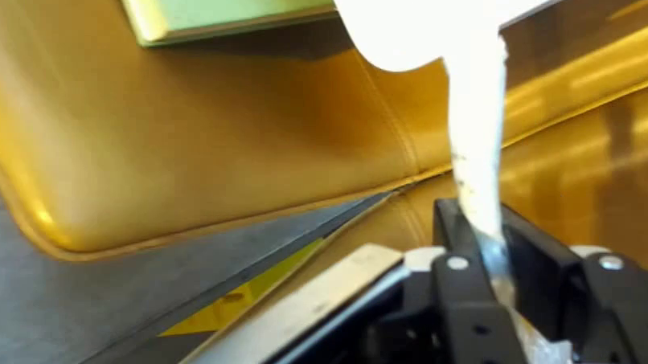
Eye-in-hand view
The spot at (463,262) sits 123 millimetres from the camera.
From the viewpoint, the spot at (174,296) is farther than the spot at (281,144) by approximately 201 millimetres.
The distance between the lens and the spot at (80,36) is 304 millimetres.
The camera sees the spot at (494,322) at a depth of 96 millimetres.
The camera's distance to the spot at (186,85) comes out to 335 millimetres.
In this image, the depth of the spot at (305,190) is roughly 363 millimetres.
